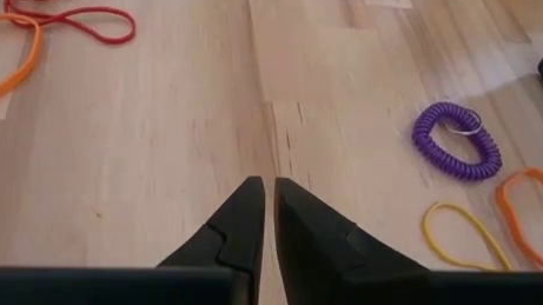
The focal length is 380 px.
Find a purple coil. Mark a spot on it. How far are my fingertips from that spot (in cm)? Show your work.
Where the fingertips would meet: pixel (275, 190), depth: about 10.9 cm
Purple coil: pixel (444, 111), depth: about 23.7 cm
Ahead = object depth - fingertip depth = 23.7 - 10.9 = 12.8 cm
Right of the fingertips: about 11.8 cm
Down from the fingertips: about -2.7 cm
Straight-line distance = sqrt(ahead^2 + right^2 + down^2) = sqrt(12.8^2 + 11.8^2 + (-2.7)^2) = 17.6 cm
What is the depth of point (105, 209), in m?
0.18
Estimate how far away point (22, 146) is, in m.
0.19
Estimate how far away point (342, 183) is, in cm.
20.7
